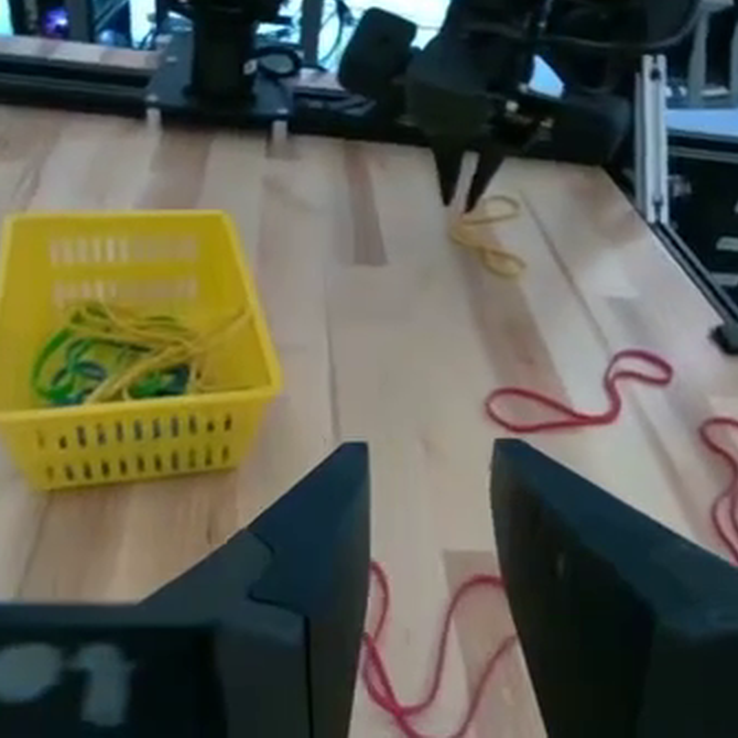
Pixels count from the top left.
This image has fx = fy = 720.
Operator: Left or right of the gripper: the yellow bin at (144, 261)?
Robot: I'm going with left.
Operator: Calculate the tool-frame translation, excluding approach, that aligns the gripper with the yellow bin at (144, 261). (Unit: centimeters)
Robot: The gripper should go 13.6 cm to the left and 3.2 cm down.
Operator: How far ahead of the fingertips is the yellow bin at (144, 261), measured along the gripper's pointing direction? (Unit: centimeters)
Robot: Roughly 28.5 cm ahead of the tips.
